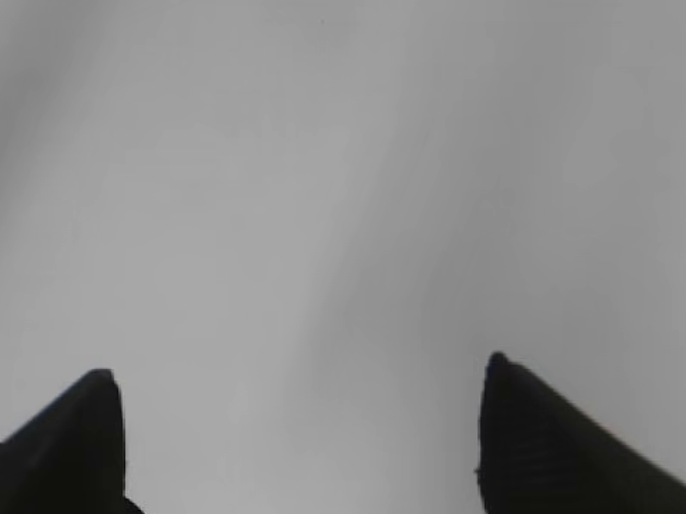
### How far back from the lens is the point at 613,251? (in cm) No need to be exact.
I'd estimate 41 centimeters.

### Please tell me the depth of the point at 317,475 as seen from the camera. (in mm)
The point at 317,475 sits about 368 millimeters away.

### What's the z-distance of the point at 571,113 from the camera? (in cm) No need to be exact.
The depth is 43 centimeters.

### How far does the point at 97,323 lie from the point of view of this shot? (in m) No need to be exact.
The depth is 0.38 meters.

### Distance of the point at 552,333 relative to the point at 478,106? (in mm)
They're about 142 millimeters apart.

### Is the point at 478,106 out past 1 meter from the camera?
No.

